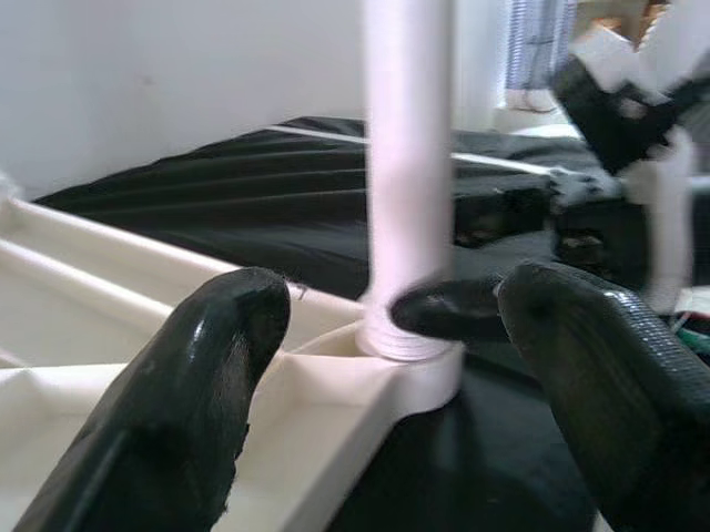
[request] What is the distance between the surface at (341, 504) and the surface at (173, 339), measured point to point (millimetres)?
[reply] 155 millimetres
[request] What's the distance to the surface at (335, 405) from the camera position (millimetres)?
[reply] 203 millimetres
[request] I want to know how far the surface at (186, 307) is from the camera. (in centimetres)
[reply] 7.2 centimetres
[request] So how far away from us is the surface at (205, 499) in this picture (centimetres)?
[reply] 6.4 centimetres
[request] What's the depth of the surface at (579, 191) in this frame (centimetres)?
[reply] 19.6 centimetres
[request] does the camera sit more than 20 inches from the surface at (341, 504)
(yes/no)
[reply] no
